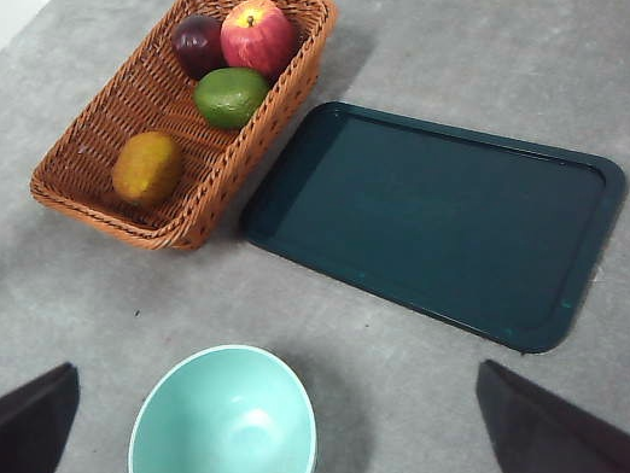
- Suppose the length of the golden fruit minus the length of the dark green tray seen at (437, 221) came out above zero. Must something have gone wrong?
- Yes.
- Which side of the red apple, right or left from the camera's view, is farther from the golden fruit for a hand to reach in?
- Right.
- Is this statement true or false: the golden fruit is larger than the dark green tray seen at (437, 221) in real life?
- False.
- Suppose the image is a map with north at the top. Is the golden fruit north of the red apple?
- No.
